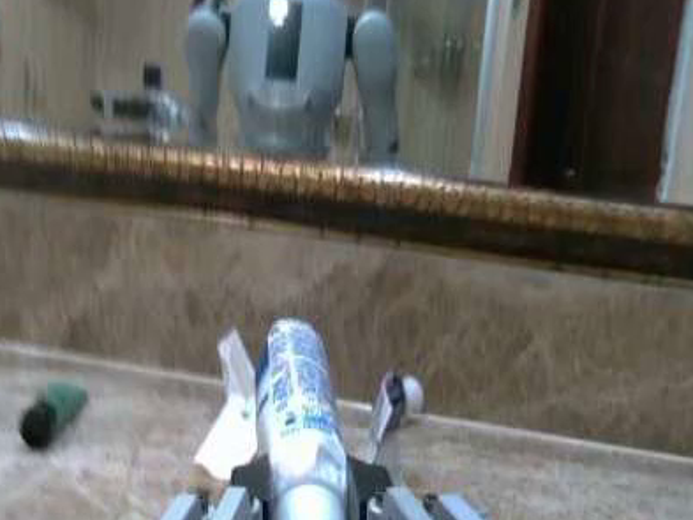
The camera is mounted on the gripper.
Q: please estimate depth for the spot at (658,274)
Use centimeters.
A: Approximately 57.9 centimetres
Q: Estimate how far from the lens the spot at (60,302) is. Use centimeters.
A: Approximately 58.5 centimetres
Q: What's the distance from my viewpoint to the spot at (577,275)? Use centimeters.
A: Approximately 57.5 centimetres
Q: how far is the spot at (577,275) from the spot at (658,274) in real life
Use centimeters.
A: Approximately 7.5 centimetres
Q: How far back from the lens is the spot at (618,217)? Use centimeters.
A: Approximately 55.5 centimetres
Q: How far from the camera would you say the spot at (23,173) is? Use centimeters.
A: Approximately 57.2 centimetres
